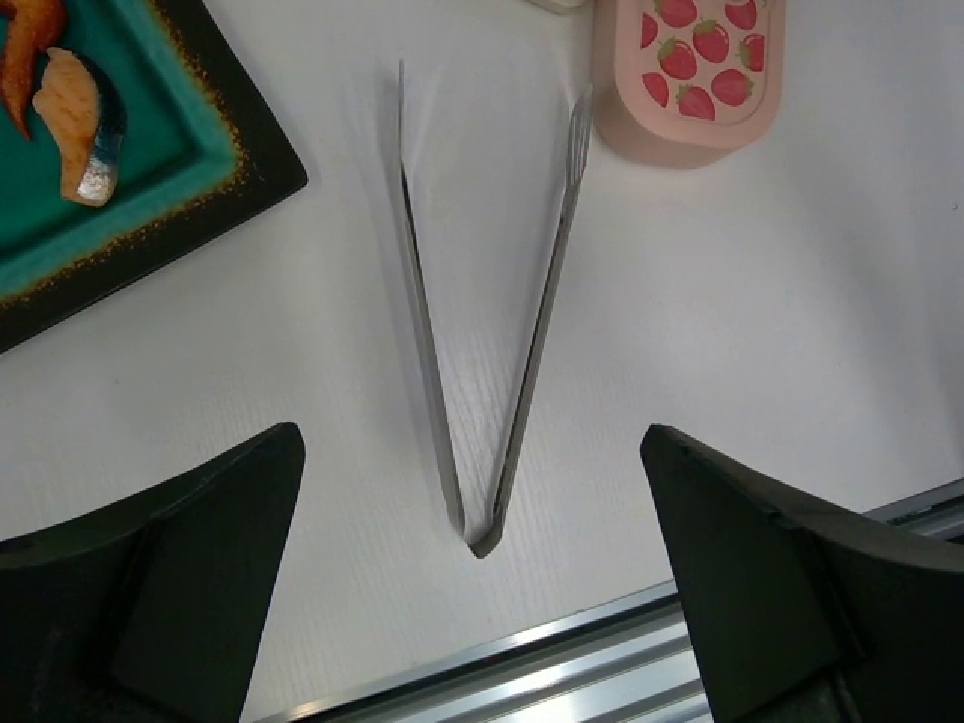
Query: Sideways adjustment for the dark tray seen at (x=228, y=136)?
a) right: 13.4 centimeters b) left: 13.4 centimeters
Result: b
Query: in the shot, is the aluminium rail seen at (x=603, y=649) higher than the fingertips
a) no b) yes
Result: a
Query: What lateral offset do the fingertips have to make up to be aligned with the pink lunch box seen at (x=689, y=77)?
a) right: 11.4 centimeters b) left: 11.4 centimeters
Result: a
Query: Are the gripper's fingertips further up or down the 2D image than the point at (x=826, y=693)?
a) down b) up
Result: b
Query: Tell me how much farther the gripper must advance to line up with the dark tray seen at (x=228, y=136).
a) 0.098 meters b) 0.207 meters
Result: b
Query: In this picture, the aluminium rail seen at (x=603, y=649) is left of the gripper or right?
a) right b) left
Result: a
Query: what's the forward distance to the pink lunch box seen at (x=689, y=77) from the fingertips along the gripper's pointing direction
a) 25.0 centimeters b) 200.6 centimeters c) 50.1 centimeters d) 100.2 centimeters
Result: a
